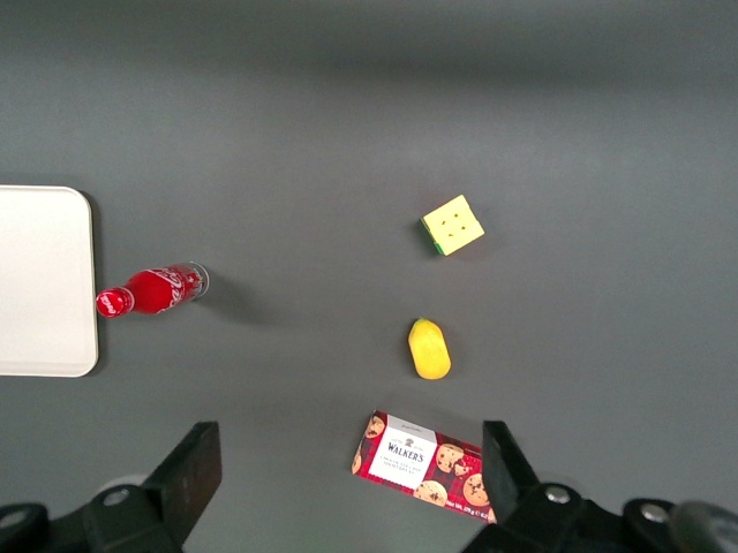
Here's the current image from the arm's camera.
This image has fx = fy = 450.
I need the 3D location of the bottle in the camera's coordinate frame (x right, y down, z forward). What is it in mm?
-247, 15, 493
